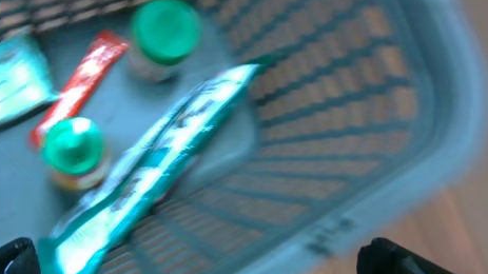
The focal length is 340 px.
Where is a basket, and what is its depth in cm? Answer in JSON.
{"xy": [356, 128], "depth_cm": 30.2}
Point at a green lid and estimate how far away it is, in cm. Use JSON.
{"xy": [164, 23], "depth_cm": 33.7}
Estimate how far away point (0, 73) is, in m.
0.336
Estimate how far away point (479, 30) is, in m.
0.484
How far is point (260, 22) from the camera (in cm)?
37.3
